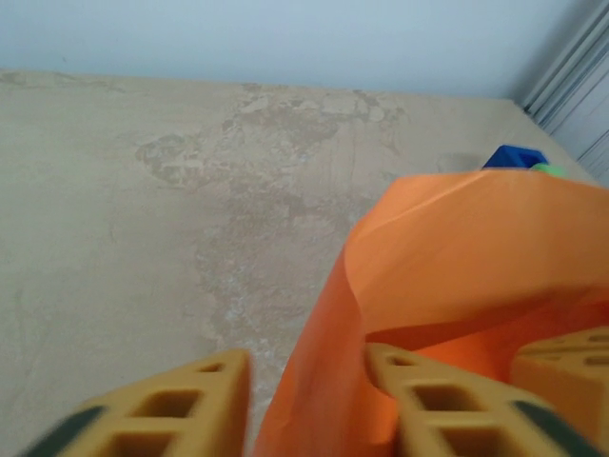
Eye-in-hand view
- alignment move for the thin bright orange paper sheet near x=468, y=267 in inches? A rough figure will do.
- Right 2 inches; up 0 inches.
- Tool tip moves 3.3 inches along its heading. Still short of the thin bright orange paper sheet afterwards? Answer yes or no.
- No.
